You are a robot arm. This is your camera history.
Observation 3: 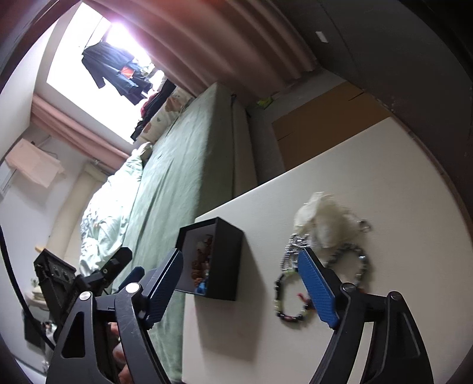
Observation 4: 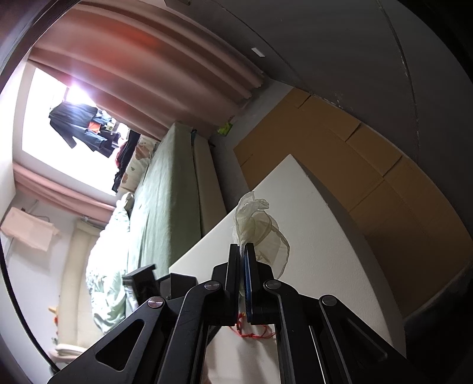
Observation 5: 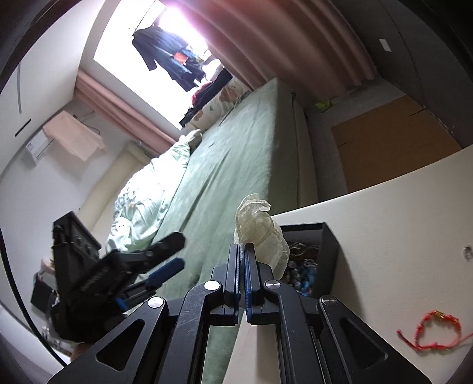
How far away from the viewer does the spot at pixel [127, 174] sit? 2119 millimeters
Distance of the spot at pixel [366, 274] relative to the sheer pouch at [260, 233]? 156 millimeters
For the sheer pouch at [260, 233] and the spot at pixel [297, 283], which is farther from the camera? The spot at pixel [297, 283]
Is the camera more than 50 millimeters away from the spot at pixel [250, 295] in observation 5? Yes
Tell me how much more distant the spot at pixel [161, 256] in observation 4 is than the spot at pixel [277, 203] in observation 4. 300 millimeters
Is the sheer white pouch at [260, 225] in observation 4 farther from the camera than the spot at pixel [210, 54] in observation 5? No
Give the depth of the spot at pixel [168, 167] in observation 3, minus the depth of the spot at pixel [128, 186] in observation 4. -1014 millimeters
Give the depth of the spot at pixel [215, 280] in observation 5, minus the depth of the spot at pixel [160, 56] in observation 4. -879 millimeters
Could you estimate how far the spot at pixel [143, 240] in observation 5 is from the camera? 866 millimeters
